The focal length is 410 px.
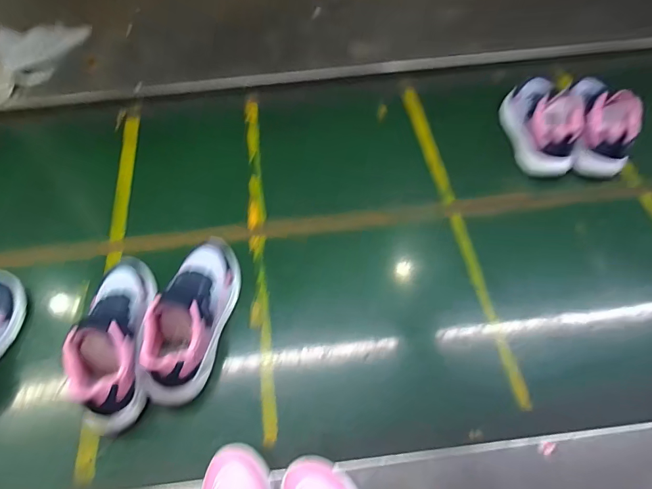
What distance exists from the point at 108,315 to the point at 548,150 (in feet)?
2.523

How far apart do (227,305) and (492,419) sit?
41.5cm

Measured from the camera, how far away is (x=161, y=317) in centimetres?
52.4

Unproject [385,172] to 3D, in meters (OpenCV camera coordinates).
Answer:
(0.109, -0.135, 0.780)

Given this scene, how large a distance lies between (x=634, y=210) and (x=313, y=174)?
0.576 m

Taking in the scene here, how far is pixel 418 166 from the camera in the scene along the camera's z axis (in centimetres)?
77.3

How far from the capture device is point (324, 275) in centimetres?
77.9

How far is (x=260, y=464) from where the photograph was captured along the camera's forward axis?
468 mm

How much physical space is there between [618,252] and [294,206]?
0.592 m

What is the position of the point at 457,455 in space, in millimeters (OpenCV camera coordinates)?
(156, 253, 494)

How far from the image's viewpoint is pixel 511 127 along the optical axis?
0.835 metres

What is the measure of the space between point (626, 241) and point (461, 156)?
327 millimetres

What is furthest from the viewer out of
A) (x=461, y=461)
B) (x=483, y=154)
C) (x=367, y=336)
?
(x=483, y=154)

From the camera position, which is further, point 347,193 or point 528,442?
point 347,193

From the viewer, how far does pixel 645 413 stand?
0.575m

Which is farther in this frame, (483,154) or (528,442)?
(483,154)

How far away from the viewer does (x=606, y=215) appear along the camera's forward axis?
78.9cm

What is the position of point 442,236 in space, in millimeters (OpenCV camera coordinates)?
(206, -13, 748)

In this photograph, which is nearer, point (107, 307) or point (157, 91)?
point (107, 307)

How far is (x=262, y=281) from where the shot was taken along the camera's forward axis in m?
0.659

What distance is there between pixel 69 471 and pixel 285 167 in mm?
561

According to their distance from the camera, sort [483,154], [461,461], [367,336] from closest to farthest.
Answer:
[461,461], [367,336], [483,154]

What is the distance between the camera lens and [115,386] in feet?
1.569
